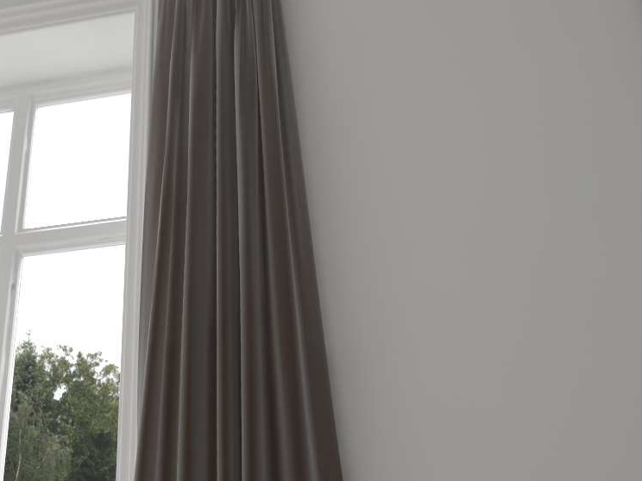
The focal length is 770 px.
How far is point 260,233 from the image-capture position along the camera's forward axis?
2014mm

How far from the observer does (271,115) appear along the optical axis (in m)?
2.11

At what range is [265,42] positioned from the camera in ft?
7.30

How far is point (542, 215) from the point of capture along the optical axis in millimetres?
2015

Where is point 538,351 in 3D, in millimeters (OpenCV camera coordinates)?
(525, 268, 1890)

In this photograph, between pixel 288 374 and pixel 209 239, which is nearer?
pixel 288 374

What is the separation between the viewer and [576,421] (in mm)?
1819

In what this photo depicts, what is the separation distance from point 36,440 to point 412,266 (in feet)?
4.28

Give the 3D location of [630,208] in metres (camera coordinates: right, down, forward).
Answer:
(0.79, -0.08, 1.98)

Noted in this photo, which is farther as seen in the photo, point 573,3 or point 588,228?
point 573,3

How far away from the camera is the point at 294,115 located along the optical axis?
219cm

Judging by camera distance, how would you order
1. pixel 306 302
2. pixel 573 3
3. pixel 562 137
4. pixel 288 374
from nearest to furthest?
pixel 288 374 → pixel 306 302 → pixel 562 137 → pixel 573 3

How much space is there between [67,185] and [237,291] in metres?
1.06

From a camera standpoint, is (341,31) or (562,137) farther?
(341,31)

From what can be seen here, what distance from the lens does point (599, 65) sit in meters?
2.14

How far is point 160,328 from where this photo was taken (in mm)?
1910

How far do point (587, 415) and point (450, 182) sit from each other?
68 cm

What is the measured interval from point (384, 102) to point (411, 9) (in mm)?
332

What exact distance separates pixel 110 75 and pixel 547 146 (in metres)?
1.61

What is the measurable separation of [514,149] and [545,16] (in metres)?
0.44

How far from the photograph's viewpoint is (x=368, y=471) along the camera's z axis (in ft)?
6.07

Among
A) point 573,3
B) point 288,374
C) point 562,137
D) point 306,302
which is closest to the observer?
point 288,374

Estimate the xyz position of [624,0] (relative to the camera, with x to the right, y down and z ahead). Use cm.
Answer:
(87, -69, 221)
